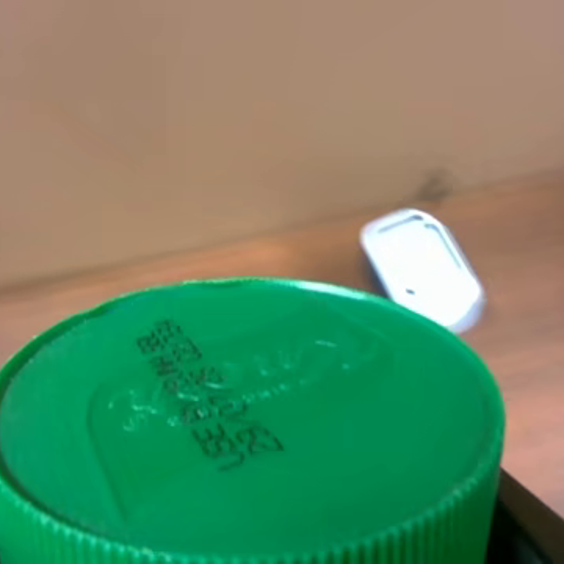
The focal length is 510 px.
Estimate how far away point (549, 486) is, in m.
0.488
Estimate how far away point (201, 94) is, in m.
0.496
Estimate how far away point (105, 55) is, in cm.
44.4
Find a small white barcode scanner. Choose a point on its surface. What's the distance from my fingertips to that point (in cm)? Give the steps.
Where the fingertips would meet: pixel (248, 463), depth ~ 9.5 cm
Small white barcode scanner: pixel (420, 265), depth ~ 56.1 cm
Forward = object depth - fingertip depth = 56.1 - 9.5 = 46.6 cm
Right of the fingertips ~ 18.5 cm
Down from the fingertips ~ -5.3 cm
Total distance = sqrt(forward**2 + right**2 + down**2) = sqrt(46.6**2 + 18.5**2 + (-5.3)**2) = 50.4 cm
